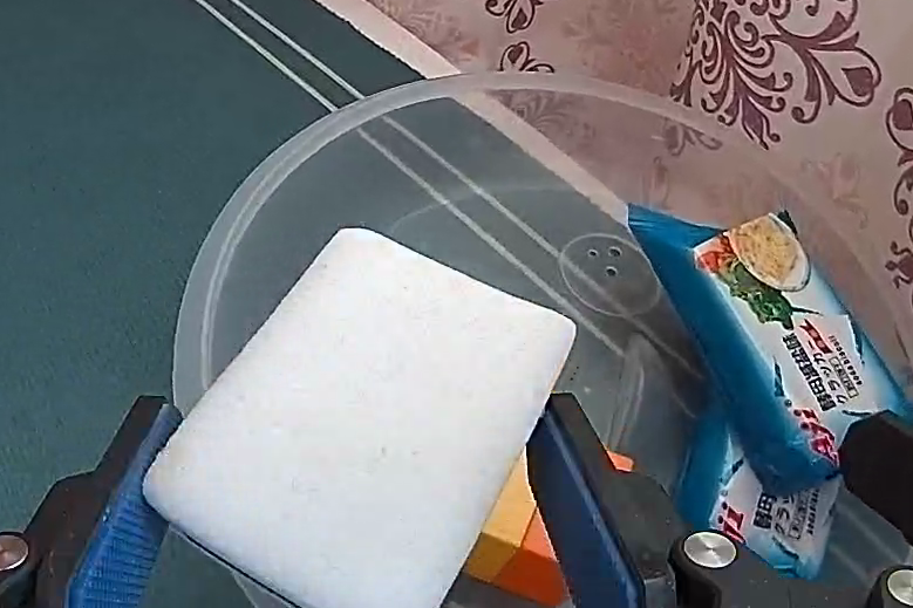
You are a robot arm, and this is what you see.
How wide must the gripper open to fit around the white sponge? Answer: 1.7 in
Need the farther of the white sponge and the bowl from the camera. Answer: the bowl
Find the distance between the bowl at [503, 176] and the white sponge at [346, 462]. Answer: 7.3 in
